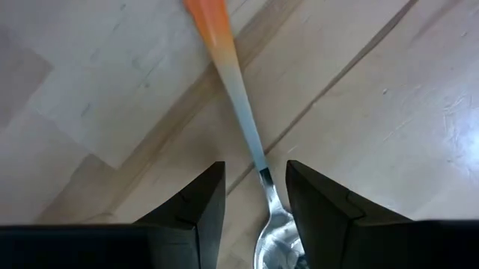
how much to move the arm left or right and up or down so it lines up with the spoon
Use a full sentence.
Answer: Relative to where the gripper currently aims, the spoon lies 0.4 inches to the right and 1.8 inches down.
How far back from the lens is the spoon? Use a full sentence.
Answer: Seen from the camera, the spoon lies at a depth of 4.9 inches.
